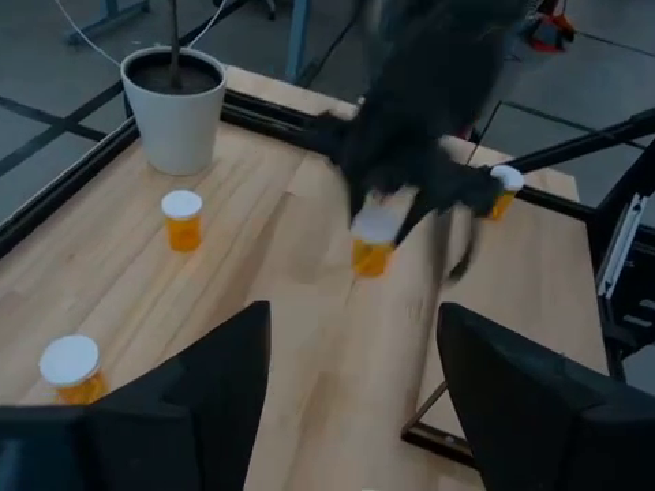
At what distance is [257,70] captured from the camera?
2.685m

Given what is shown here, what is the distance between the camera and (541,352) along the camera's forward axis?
7.7cm

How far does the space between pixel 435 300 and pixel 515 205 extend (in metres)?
0.222

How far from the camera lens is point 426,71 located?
26.6 centimetres

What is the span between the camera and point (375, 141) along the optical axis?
30.8cm

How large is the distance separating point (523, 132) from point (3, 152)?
2.777 m

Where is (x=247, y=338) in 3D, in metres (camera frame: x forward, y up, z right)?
(0.082, -0.017, -0.015)

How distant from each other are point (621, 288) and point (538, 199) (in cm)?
21.0

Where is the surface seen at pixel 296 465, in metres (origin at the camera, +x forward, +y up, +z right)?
(0.408, -0.206, -0.029)

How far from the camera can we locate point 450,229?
614 millimetres

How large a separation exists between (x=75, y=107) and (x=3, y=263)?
199.8 cm

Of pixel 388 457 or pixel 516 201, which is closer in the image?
pixel 388 457

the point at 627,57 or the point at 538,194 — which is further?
the point at 627,57

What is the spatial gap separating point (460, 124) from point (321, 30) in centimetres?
322.4

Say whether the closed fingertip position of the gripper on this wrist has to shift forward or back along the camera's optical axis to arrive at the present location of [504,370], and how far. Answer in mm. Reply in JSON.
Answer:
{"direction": "back", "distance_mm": 34}

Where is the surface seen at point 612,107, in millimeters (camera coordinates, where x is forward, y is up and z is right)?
(3238, 1012, 2079)

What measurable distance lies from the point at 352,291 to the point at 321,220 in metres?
0.129

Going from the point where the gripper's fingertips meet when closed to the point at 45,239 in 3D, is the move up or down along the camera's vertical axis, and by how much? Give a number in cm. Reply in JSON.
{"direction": "up", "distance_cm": 2.7}

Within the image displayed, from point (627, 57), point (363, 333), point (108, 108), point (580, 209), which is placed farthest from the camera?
point (627, 57)

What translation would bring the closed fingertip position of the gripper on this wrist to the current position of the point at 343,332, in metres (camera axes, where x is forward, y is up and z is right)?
(0.407, -0.081, 0.010)

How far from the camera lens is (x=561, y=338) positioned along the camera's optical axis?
51.6cm

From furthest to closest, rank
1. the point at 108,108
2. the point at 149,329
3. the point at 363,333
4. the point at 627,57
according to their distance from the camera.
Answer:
the point at 627,57 → the point at 108,108 → the point at 363,333 → the point at 149,329

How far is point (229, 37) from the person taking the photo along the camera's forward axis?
2.915m

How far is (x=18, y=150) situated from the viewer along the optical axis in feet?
6.116

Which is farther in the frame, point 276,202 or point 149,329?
point 276,202

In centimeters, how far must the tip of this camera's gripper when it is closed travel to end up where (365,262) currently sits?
34.8

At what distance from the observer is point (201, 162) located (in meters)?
0.650
